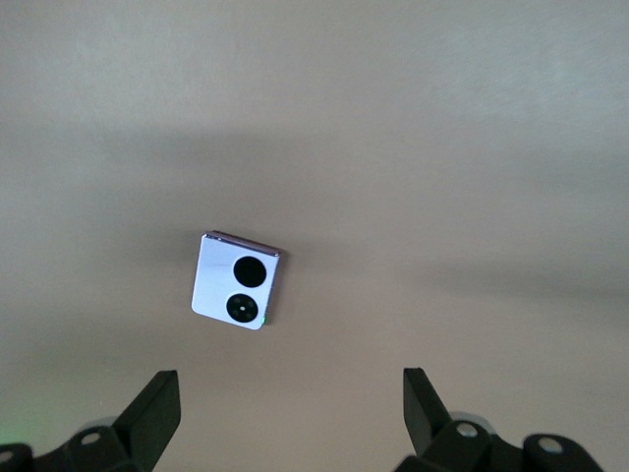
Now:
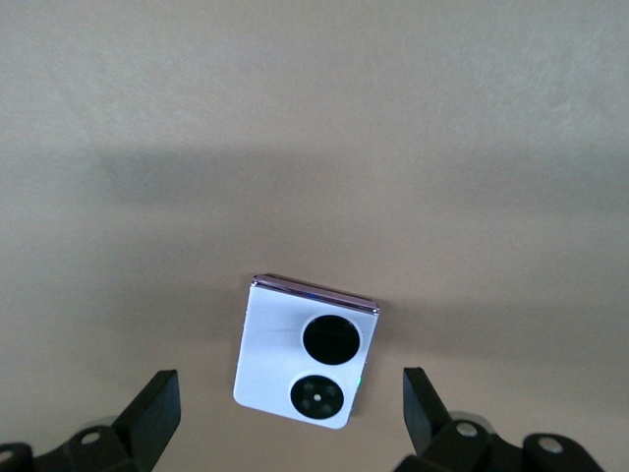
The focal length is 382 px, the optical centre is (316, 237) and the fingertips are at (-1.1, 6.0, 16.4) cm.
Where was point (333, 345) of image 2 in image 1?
[251, 275]
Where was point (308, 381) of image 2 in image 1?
[236, 297]
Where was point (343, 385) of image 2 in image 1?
[258, 301]
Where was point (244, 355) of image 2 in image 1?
[198, 281]
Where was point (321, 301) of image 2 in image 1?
[244, 248]
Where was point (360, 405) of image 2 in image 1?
[271, 317]
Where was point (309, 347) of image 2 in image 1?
[237, 276]
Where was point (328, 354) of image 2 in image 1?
[248, 280]
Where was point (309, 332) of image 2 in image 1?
[237, 266]
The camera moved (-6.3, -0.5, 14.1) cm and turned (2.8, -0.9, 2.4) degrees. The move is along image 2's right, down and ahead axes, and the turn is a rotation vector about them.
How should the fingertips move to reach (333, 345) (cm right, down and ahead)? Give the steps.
In image 1: (251, 275)
Lens distortion: small
Corrected for the turn = (251, 275) rotated by (-2.8, 0.9, -2.4) degrees = (259, 296)
Parallax in x = 259 - 333 = -74 px
Pixels from centre = 259 - 316 = -57 px
Depth = (focal length × move right - pixels from centre × move ahead) / parallax = (382 × (-6.3) - (-57) × 14.1) / (-74) = (-2406.6 - (-803.7)) / (-74) = -1602.9 / (-74) = 21.7 cm
Right of the camera = (x - centre x) × depth / focal length = (333 - 316) × 21.7 / 382 = 1.0 cm
Down from the camera = (y - centre y) × depth / focal length = (345 - 237) × 21.7 / 382 = 6.1 cm
From the fingertips = (right, down, depth) - fingertips = (1.0, 6.1, 21.7) - (-1.1, 6.0, 16.4) = (2.1, 0.1, 5.3) cm
Would closing now pinch that exact spot? no
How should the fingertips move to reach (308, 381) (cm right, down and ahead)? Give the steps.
In image 1: (236, 297)
Lens distortion: small
Corrected for the turn = (236, 297) rotated by (-2.8, 0.9, -2.4) degrees = (245, 319)
Parallax in x = 245 - 308 = -63 px
Pixels from centre = 245 - 316 = -71 px
Depth = (focal length × move right - pixels from centre × move ahead) / parallax = (382 × (-6.3) - (-71) × 14.1) / (-63) = (-2406.6 - (-1001.1)) / (-63) = -1405.5 / (-63) = 22.3 cm
Right of the camera = (x - centre x) × depth / focal length = (308 - 316) × 22.3 / 382 = -0.5 cm
Down from the camera = (y - centre y) × depth / focal length = (381 - 237) × 22.3 / 382 = 8.4 cm
From the fingertips = (right, down, depth) - fingertips = (-0.5, 8.4, 22.3) - (-1.1, 6.0, 16.4) = (0.6, 2.4, 5.9) cm
Would closing now pinch that exact spot? no
